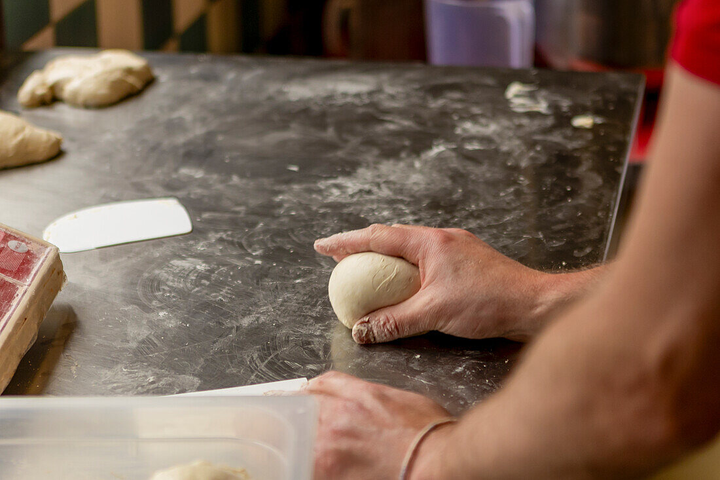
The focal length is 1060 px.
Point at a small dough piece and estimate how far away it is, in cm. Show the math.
Location: (86, 80)
Edge pixels: (17, 93), (150, 70)
Apparent span = sqrt((150 - 17)**2 + (93 - 70)**2) = 135 px
Physical span ~ 13.0 cm
Distance from the camera = focal length * physical span / apparent span = 1060 * 13.0 / 135 = 102.1 cm
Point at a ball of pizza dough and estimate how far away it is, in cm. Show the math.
Location: (370, 285)
Edge pixels: (330, 298), (418, 269)
Apparent span = sqrt((418 - 330)**2 + (298 - 269)**2) = 93 px
Physical span ~ 6.0 cm
Distance from the camera = focal length * physical span / apparent span = 1060 * 6.0 / 93 = 68.4 cm
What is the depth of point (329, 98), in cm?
104.2
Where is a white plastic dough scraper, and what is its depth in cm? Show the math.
Location: (117, 224)
Edge pixels: (42, 235), (188, 215)
Apparent span = sqrt((188 - 42)**2 + (235 - 215)**2) = 147 px
Physical span ~ 11.2 cm
Distance from the camera = focal length * physical span / apparent span = 1060 * 11.2 / 147 = 80.8 cm
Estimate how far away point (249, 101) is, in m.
1.035
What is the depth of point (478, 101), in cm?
102.5
